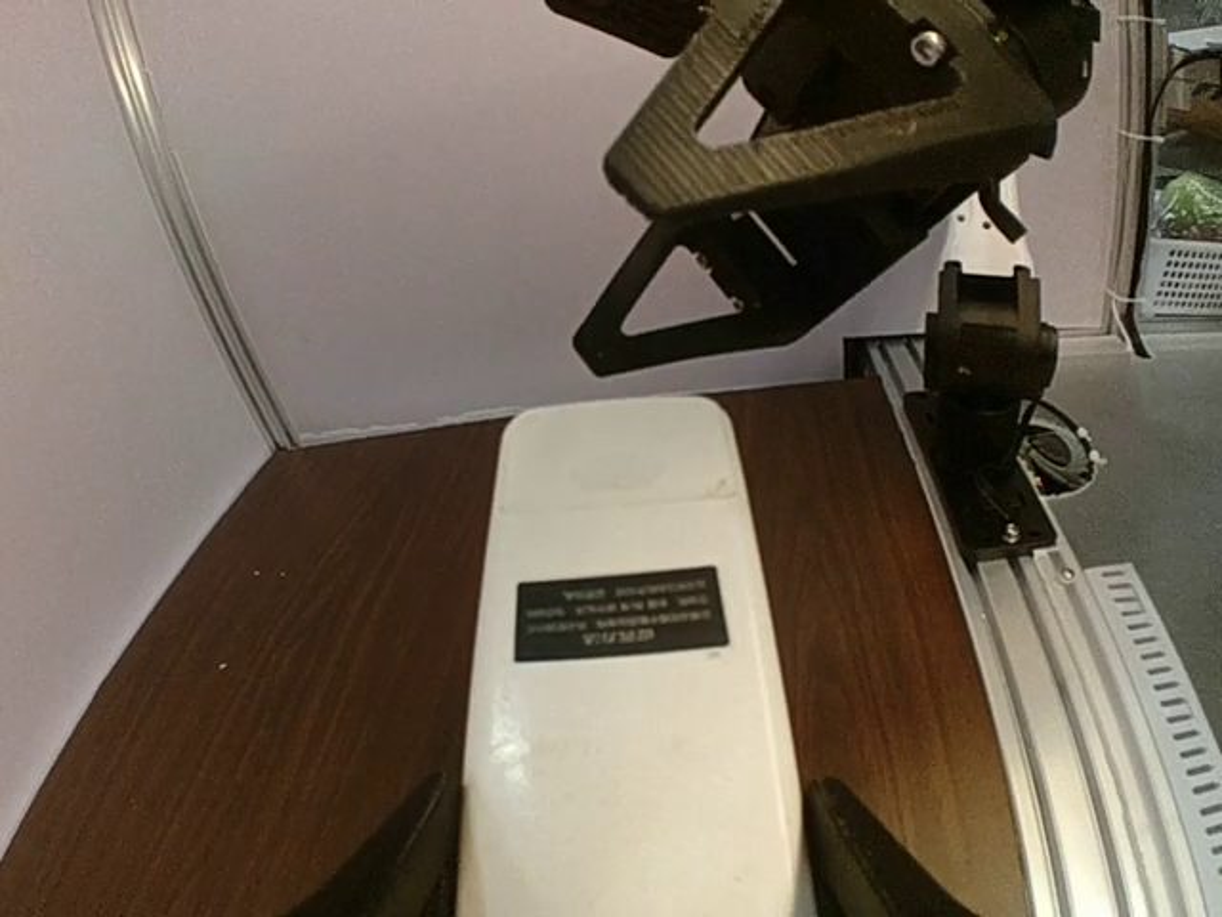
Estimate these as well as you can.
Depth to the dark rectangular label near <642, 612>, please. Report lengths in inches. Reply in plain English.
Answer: The estimated depth of the dark rectangular label near <642, 612> from the camera is 4.3 in.
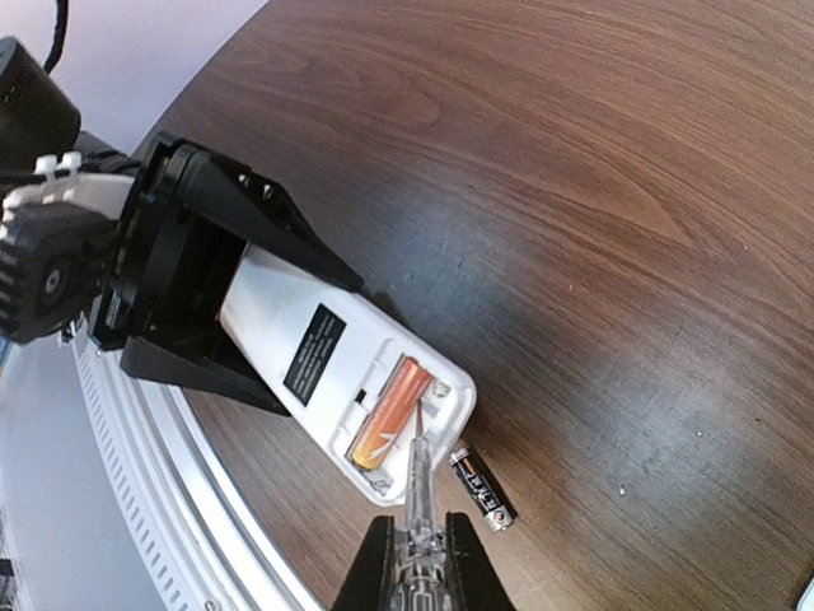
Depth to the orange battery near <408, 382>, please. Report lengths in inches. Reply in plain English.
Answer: The estimated depth of the orange battery near <408, 382> from the camera is 5.4 in.
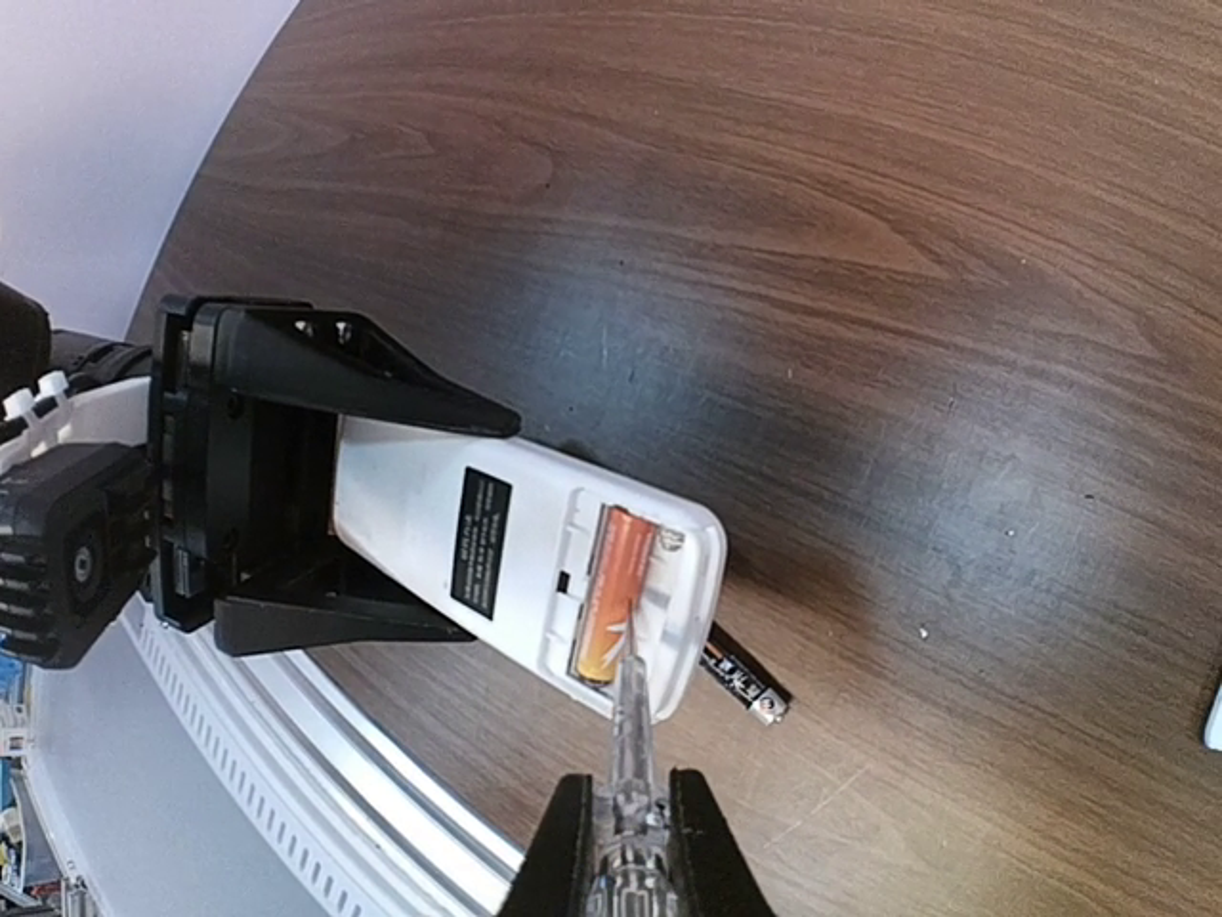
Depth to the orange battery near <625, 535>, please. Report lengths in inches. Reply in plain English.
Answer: The estimated depth of the orange battery near <625, 535> from the camera is 5.5 in.
